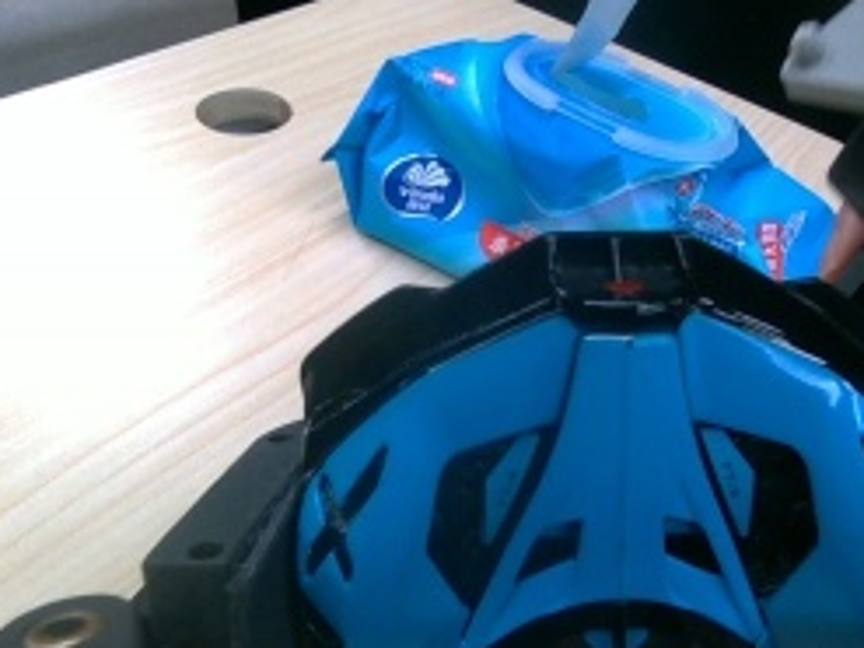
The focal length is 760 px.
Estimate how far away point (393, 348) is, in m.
0.072
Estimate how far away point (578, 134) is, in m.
0.288
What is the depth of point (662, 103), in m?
0.312
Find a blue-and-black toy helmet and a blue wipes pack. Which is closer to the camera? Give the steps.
Blue-and-black toy helmet: at (620, 527), depth: about 6.8 cm
Blue wipes pack: at (501, 145), depth: about 29.9 cm
Compare the depths: 6.8 < 29.9
Closer to the camera: blue-and-black toy helmet
